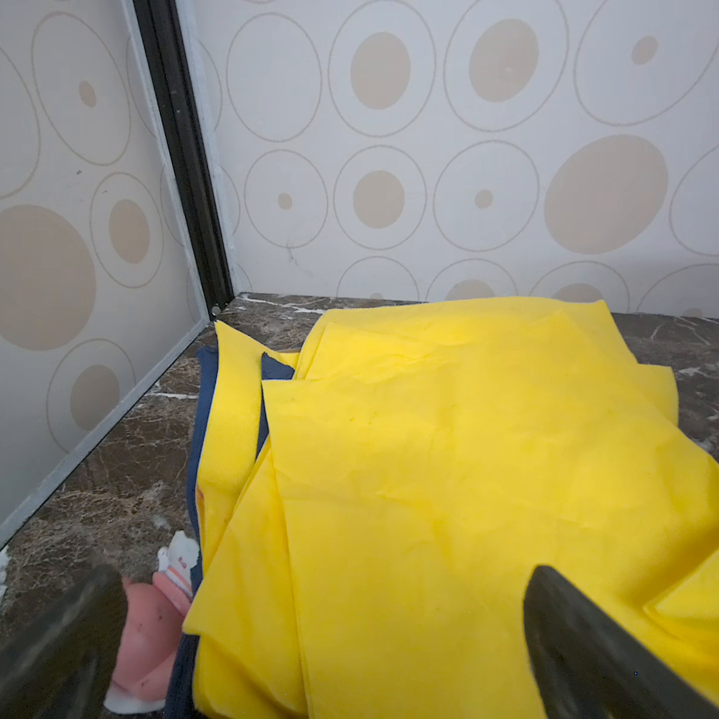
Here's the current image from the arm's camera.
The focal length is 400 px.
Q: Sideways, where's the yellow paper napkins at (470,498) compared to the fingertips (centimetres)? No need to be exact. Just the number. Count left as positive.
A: -7
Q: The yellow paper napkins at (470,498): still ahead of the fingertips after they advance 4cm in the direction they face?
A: Yes
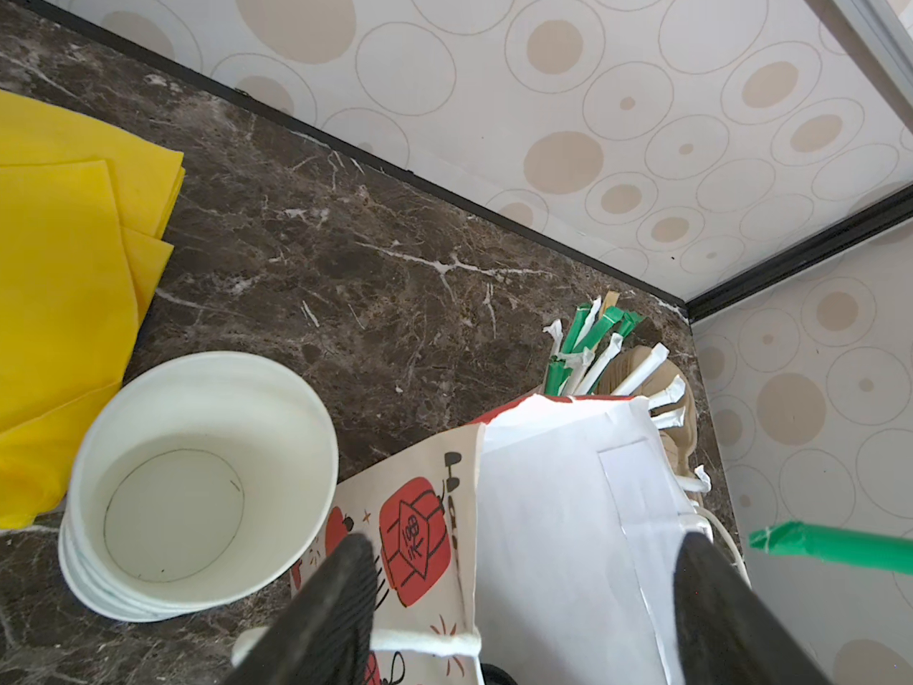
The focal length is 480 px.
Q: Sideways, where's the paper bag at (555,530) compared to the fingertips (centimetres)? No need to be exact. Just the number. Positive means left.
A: -2
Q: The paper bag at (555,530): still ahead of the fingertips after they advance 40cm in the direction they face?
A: No
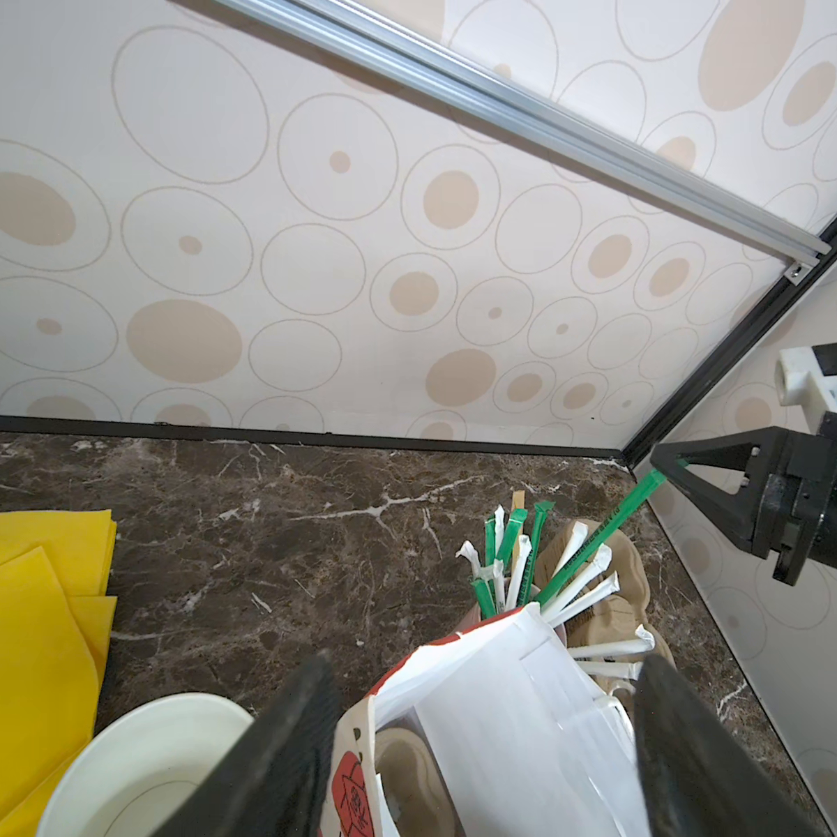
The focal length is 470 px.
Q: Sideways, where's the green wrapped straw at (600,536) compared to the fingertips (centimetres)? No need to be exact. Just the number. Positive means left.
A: -10
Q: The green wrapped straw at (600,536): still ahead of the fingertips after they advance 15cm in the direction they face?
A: Yes
